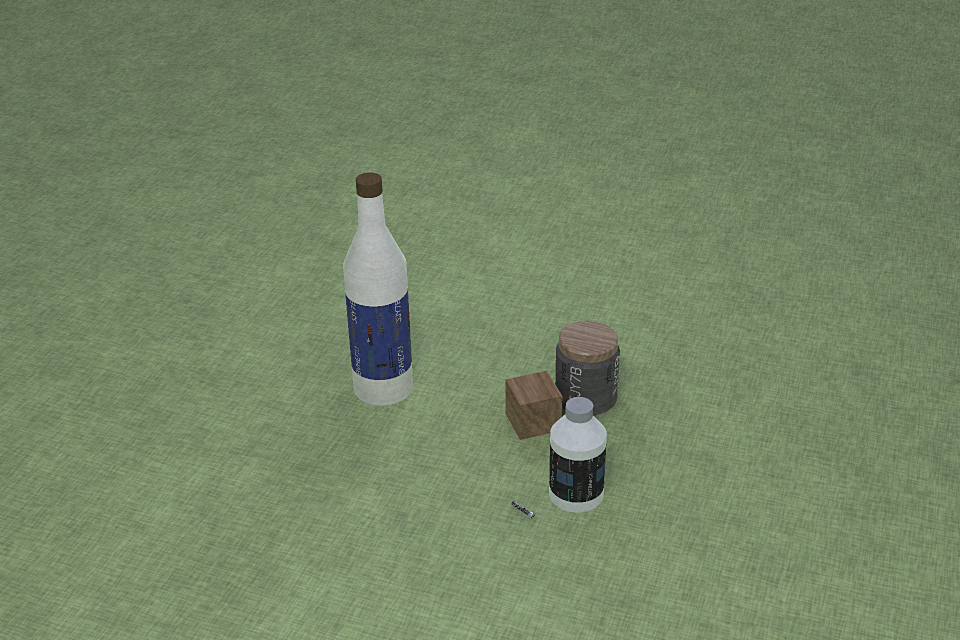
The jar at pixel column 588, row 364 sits 1.58 metres from the camera.
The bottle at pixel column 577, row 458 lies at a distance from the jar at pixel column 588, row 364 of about 0.17 metres.
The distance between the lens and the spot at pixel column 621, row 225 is 2.00 metres.
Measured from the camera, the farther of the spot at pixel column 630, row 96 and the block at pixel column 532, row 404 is the spot at pixel column 630, row 96.
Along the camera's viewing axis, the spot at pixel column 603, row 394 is 1.60 metres out.
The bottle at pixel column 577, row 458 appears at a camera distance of 1.44 metres.
